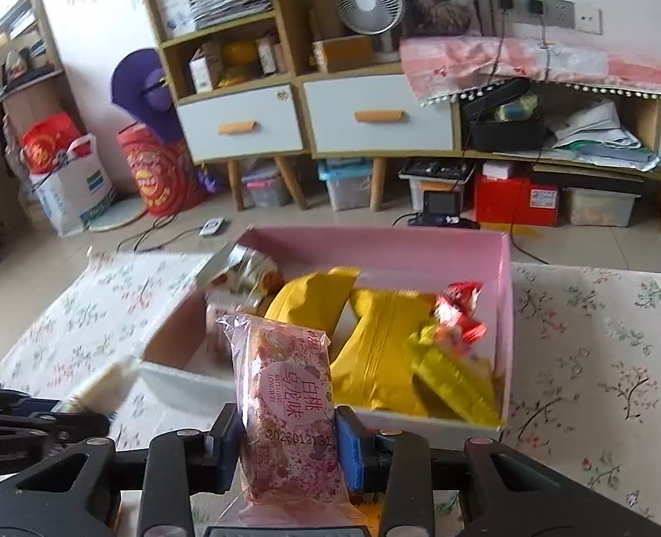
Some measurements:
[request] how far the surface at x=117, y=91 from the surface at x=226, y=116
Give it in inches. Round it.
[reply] 16 inches
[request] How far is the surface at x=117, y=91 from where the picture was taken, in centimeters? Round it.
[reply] 110 centimeters
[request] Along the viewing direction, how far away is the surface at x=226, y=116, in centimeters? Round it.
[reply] 110 centimeters
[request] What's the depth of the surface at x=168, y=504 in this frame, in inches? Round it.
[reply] 2 inches
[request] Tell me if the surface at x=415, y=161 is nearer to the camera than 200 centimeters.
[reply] yep
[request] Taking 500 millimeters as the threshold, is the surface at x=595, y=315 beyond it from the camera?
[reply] nope
